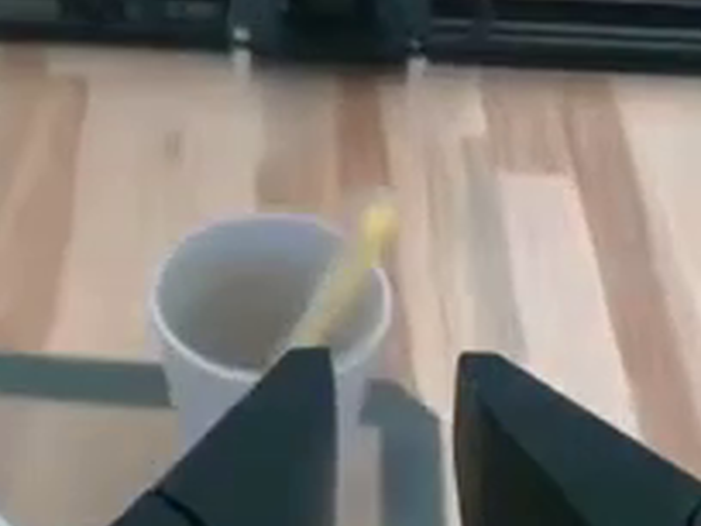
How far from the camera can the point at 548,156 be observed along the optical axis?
25.28 inches

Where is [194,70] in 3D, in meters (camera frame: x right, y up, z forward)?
(-0.099, 0.121, 0.683)

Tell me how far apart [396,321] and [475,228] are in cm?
8.3

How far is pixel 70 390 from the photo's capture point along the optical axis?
490 mm

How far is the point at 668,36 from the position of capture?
721 millimetres

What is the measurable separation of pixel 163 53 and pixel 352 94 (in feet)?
0.410

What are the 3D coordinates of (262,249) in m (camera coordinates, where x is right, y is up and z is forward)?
(-0.034, 0.006, 0.418)

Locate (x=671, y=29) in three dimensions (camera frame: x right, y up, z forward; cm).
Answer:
(21.0, 15.5, 73.5)

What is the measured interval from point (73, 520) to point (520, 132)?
1.149 ft

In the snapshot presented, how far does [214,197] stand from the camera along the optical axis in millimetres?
595

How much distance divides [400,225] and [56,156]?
0.641 ft

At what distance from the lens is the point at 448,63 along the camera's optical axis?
708 mm

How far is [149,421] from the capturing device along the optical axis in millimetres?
481

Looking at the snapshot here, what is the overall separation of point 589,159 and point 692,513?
23.06 inches

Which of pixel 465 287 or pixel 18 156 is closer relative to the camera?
pixel 465 287

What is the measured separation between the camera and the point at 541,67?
27.99 inches

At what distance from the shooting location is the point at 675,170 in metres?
0.642

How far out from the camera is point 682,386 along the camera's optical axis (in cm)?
52.1

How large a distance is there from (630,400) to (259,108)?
0.278 meters
